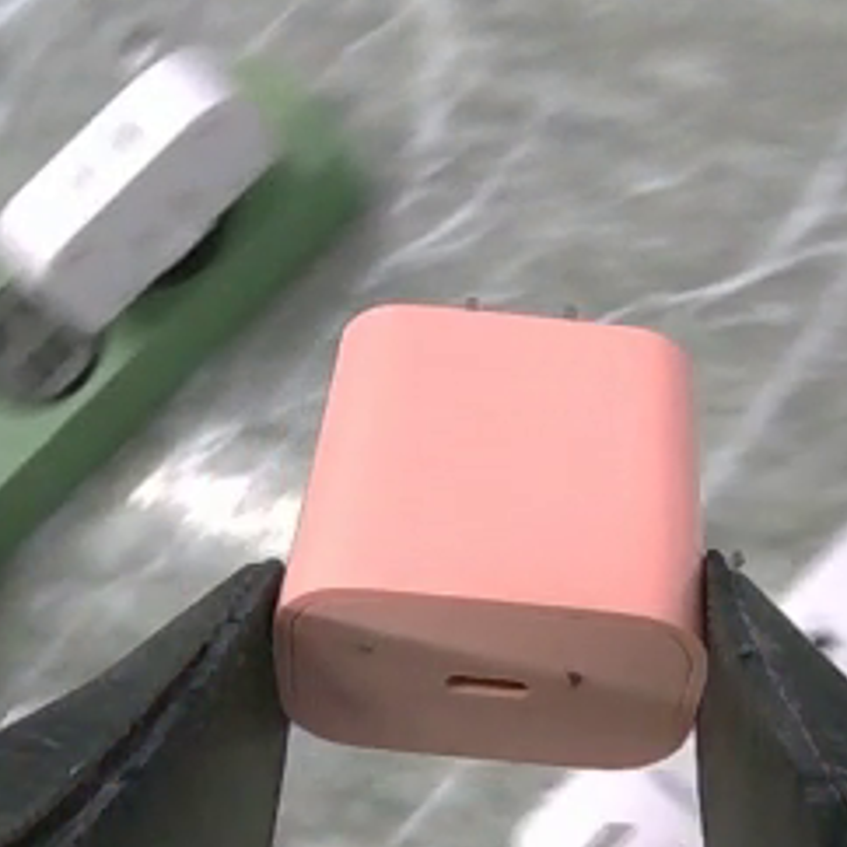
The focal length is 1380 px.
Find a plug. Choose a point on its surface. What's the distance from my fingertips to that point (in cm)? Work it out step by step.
Where the fingertips would meet: at (487, 601), depth: about 14.9 cm
Plug: at (495, 523), depth: about 13.4 cm
Forward = object depth - fingertip depth = 13.4 - 14.9 = -1.5 cm
Right of the fingertips: about 0.1 cm
Down from the fingertips: about -0.9 cm
Distance = sqrt(forward^2 + right^2 + down^2) = sqrt((-1.5)^2 + 0.1^2 + (-0.9)^2) = 1.8 cm
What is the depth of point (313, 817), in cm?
34.3
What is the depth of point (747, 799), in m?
0.103
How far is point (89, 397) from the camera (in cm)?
34.8
